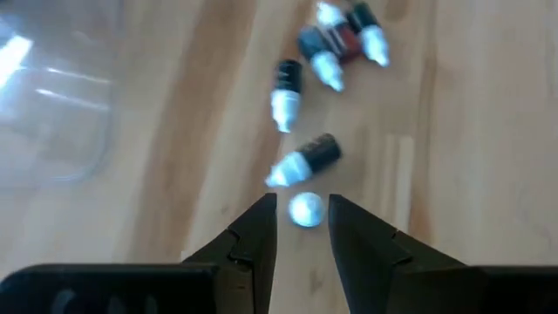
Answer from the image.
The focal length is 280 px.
Advance the TCP 5 centimetres along its approach direction: would it remain short of the small bottle at (316, 155)?
Yes
Sideways, where's the small bottle at (316, 155) compared to the fingertips in cm?
1 centimetre to the right
